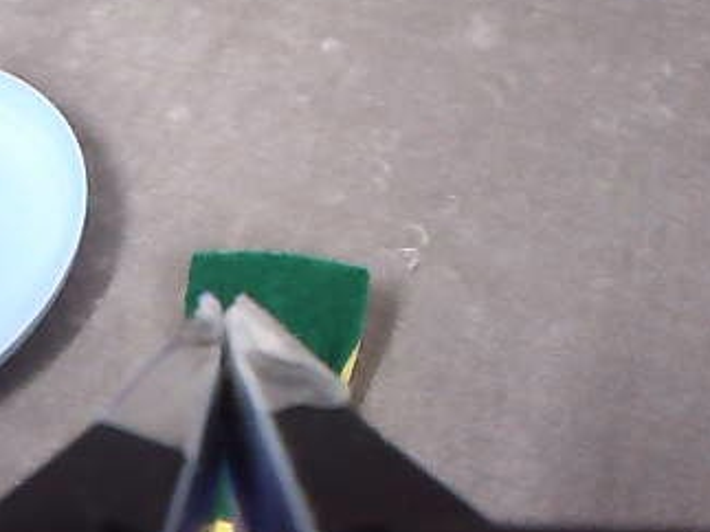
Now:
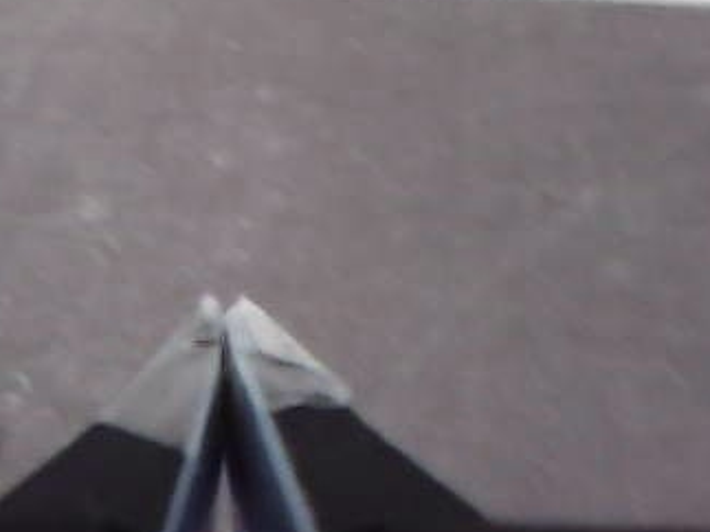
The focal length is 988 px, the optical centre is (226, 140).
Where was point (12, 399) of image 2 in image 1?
[412, 254]
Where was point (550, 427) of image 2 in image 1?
out of view
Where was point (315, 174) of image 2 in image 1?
out of view
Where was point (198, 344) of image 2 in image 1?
on the gripper
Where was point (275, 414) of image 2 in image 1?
on the gripper
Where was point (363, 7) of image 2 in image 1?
out of view
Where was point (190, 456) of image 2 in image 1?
on the gripper
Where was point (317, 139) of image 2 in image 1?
out of view
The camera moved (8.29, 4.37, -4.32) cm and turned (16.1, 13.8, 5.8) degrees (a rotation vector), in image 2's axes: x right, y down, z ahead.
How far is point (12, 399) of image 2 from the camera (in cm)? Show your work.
In image 1: (412, 254)
Lens distortion: small
Corrected for the turn = (412, 254) rotated by (-16.1, -13.8, -5.8) degrees = (201, 540)
Shift in x = 201 - 12 = 189 px
Pixels from centre = 201 - 226 = -25 px
Depth = (focal length × move right - pixels from centre × move ahead) / shift = (988 × 8.29 - (-25) × (-4.32)) / 189 = (8190.52 - 108) / 189 = 8082.52 / 189 = 42.8 cm
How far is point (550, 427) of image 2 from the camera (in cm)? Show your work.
In image 1: out of view, so can't triangulate
Depth ≈ 42.1 cm
